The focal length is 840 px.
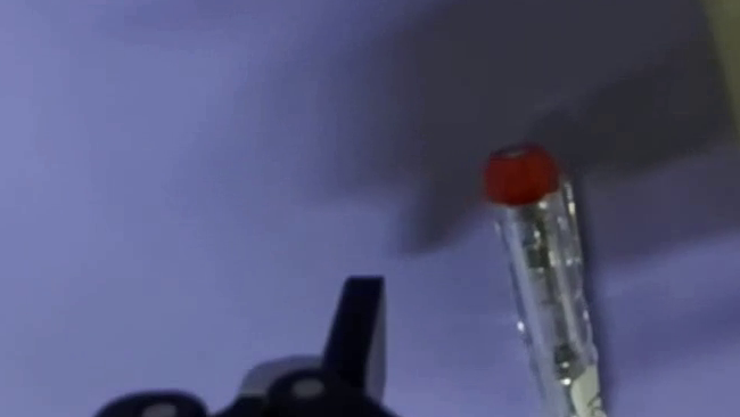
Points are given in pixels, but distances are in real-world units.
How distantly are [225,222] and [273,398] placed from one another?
8.7 cm

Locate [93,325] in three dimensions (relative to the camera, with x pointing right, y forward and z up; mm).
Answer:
(-66, 209, -28)

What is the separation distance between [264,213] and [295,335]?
3.1 centimetres

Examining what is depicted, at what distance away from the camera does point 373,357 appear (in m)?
0.132

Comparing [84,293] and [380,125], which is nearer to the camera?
[380,125]

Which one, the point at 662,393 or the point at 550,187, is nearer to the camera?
the point at 550,187

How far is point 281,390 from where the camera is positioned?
0.116m

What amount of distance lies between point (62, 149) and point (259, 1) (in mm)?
57

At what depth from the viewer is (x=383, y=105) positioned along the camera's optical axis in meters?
0.183

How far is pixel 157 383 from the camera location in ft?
0.695

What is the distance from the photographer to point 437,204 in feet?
0.618

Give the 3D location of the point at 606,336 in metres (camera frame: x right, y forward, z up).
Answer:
(0.056, 0.193, -0.030)

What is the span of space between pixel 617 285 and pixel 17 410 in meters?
0.151

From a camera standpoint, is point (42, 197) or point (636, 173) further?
point (42, 197)

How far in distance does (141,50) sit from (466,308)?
0.092 metres

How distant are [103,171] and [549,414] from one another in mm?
117

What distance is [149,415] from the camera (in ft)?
0.356

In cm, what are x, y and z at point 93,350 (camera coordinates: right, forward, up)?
(-6.6, 21.1, -3.5)

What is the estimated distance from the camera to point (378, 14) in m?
0.177

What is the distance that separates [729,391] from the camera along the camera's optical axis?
0.193 meters

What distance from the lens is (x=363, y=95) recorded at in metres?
0.183
